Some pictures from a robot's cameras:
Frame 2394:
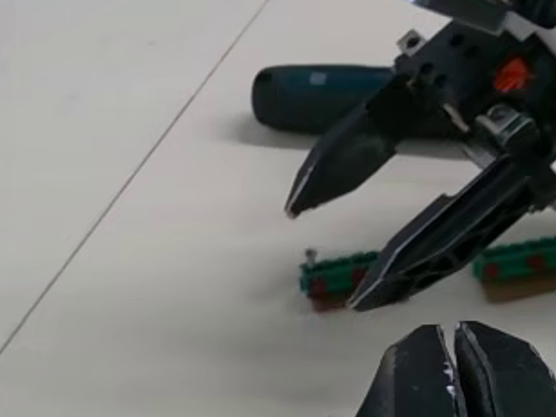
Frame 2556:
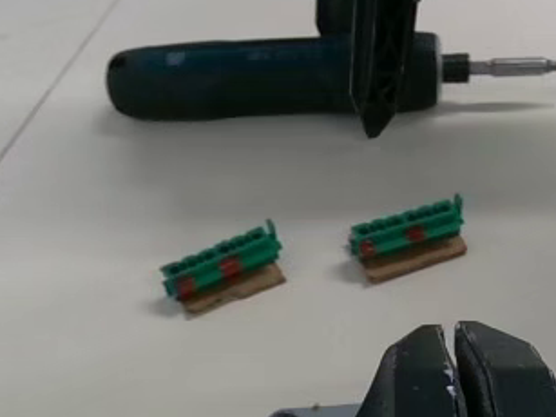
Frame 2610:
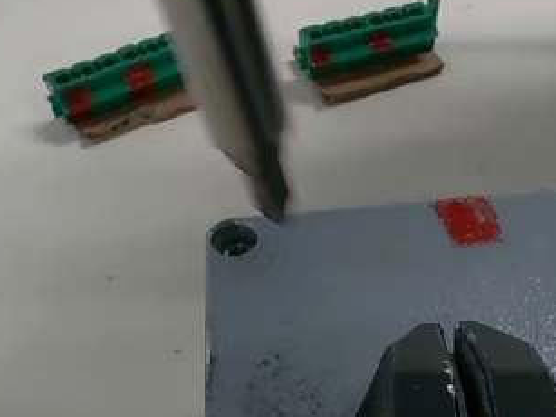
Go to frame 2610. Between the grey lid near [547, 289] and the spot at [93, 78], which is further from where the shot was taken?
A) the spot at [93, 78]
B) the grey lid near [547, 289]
A) the spot at [93, 78]
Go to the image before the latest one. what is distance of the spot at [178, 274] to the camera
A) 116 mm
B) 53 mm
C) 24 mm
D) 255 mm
D) 255 mm
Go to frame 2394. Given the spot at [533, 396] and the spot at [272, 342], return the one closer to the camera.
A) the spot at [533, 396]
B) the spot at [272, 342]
A) the spot at [533, 396]
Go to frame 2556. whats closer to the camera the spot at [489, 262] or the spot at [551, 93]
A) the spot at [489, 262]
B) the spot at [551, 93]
A) the spot at [489, 262]
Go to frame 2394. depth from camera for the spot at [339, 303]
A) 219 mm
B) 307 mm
B) 307 mm
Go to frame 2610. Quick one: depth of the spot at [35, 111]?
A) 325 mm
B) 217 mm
B) 217 mm
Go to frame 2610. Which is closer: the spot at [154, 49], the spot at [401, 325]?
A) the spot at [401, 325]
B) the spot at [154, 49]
A) the spot at [401, 325]
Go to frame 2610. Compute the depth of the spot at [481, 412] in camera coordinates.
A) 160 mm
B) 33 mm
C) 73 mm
C) 73 mm
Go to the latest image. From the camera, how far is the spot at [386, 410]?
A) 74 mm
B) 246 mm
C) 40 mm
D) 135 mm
A) 74 mm
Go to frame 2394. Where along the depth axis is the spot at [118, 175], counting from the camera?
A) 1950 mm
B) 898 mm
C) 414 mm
C) 414 mm
